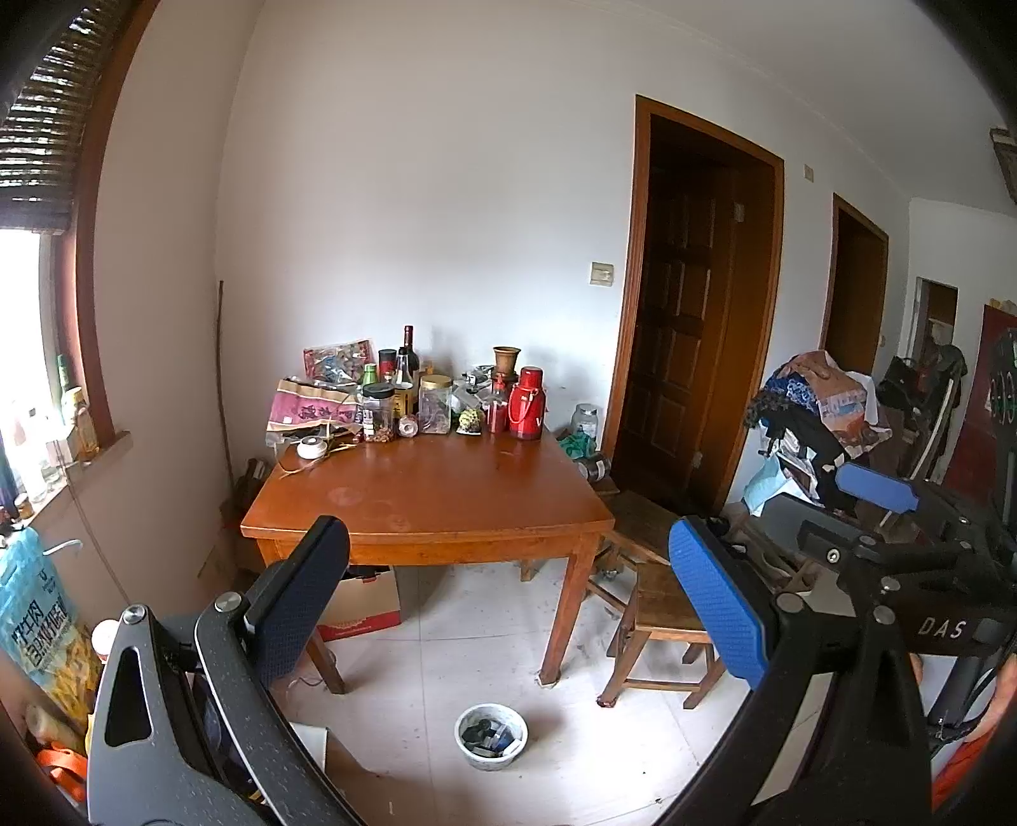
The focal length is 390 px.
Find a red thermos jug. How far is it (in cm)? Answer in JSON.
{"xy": [527, 399], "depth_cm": 106.7}
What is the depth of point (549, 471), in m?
0.937
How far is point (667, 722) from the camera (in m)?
0.847
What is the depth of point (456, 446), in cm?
102.9
